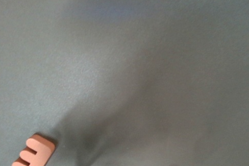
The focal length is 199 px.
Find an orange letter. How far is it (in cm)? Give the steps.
Location: (33, 155)
Edges: (23, 149), (46, 163)
Span in pixels = sqrt((46 - 23)^2 + (163 - 149)^2) = 27 px
Physical span ≈ 2.0 cm
Depth = focal length * physical span / span in pixels = 199 * 2.0 / 27 = 14.7 cm
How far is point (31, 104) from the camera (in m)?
0.148
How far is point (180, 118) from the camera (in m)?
0.158
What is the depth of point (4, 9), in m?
0.131
